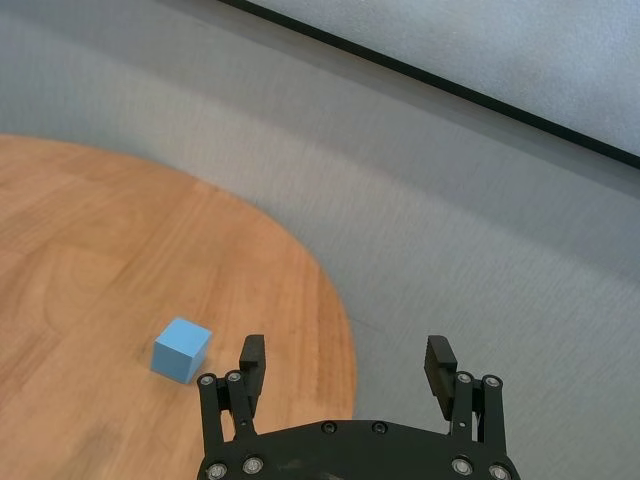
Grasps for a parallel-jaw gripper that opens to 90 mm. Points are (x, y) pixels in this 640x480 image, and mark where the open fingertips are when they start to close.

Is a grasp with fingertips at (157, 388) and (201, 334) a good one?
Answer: Yes

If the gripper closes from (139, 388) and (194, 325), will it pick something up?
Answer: Yes

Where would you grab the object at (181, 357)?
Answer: [[148, 344], [212, 372]]

